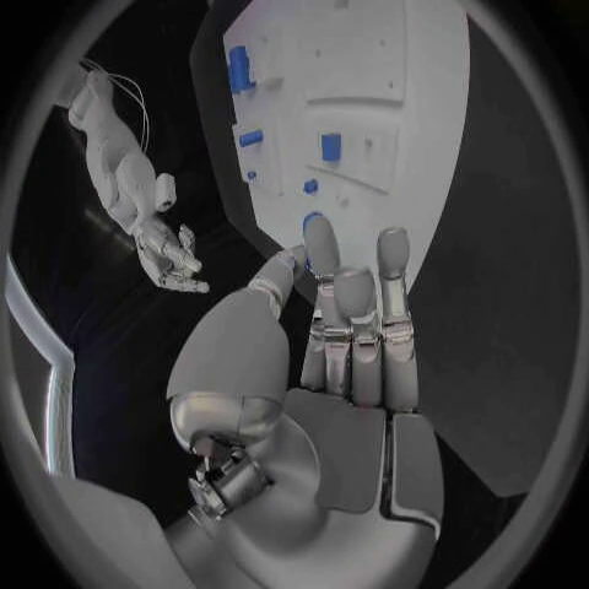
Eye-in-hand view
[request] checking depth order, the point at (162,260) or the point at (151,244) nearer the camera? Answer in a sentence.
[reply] Out of the point at (162,260) and the point at (151,244), closest to the camera is the point at (151,244).
